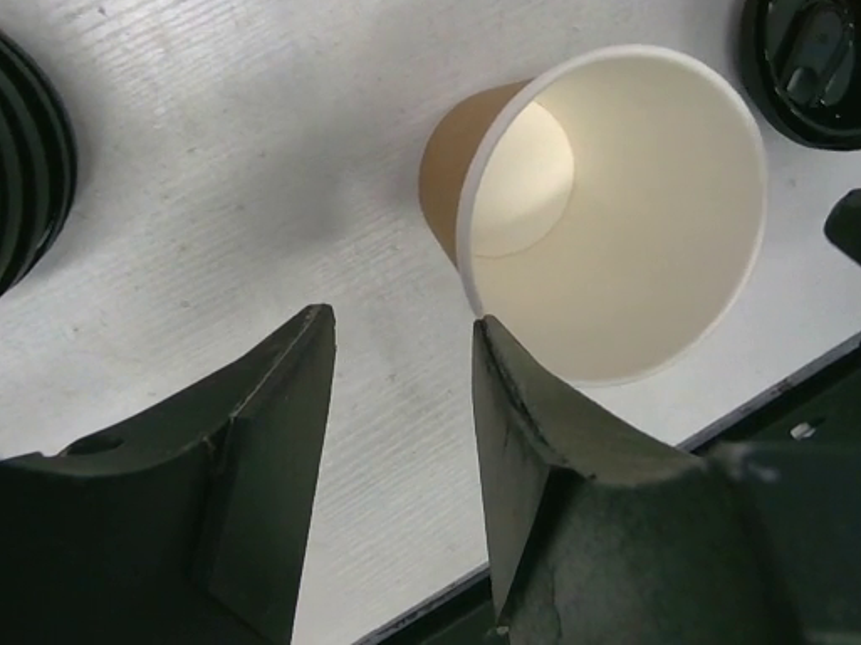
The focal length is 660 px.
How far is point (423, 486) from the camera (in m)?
0.280
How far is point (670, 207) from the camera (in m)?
0.205
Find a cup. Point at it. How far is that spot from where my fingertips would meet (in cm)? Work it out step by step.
Where the fingertips would meet: pixel (400, 325), depth ~ 14.9 cm
Cup: pixel (591, 192), depth ~ 25.1 cm
Forward = object depth - fingertip depth = 25.1 - 14.9 = 10.2 cm
Right of the fingertips ~ 6.9 cm
Down from the fingertips ~ -3.9 cm
Total distance = sqrt(forward**2 + right**2 + down**2) = sqrt(10.2**2 + 6.9**2 + (-3.9)**2) = 12.9 cm
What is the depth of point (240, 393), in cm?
9.3
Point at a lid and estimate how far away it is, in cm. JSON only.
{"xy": [846, 10], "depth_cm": 26.6}
